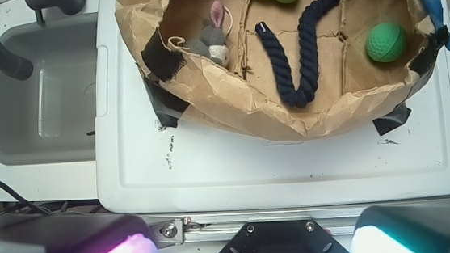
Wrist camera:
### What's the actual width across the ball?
Around 0.038 meters.

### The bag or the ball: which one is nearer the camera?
The bag.

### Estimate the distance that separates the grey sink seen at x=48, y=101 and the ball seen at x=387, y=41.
Around 0.398 meters.

